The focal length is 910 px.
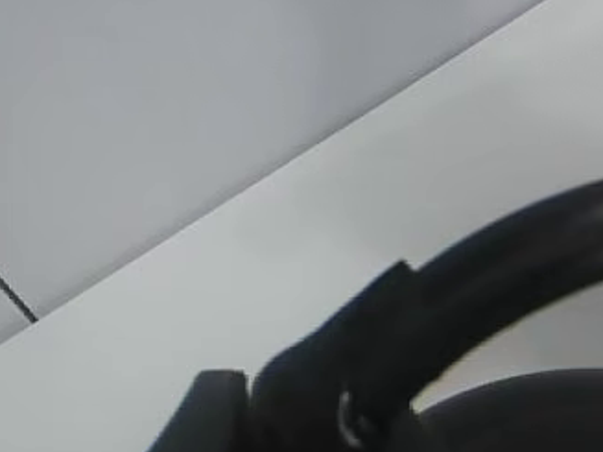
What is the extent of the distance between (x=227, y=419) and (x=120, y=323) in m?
0.343

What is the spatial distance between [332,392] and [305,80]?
37.2cm

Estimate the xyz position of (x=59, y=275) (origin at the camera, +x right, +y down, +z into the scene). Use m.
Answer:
(-0.121, 0.025, 0.456)

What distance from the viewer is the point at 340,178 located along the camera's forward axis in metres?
0.448

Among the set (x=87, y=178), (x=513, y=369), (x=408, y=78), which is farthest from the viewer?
(x=408, y=78)

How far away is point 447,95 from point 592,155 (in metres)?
0.097

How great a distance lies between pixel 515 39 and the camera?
18.74 inches

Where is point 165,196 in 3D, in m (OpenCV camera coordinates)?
(-0.069, -0.015, 0.458)

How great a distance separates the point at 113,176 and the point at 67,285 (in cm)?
6.4

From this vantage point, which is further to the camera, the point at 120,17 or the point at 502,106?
the point at 502,106

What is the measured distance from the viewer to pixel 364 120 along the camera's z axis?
0.477 metres

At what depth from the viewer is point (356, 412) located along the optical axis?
0.100 m

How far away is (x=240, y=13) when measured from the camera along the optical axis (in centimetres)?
42.3

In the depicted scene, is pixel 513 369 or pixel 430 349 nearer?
pixel 430 349

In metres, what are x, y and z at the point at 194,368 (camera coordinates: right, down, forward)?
(-0.046, 0.061, 0.391)

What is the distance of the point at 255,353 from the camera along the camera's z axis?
38.3 cm

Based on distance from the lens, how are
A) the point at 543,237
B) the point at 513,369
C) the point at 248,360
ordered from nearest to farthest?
the point at 543,237, the point at 513,369, the point at 248,360

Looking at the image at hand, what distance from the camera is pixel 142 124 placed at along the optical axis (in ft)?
1.415

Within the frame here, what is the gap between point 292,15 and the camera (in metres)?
0.436

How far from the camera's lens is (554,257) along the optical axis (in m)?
0.094

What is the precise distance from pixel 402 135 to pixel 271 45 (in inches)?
3.12

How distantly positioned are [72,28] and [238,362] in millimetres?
161

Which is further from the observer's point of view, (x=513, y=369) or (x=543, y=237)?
(x=513, y=369)
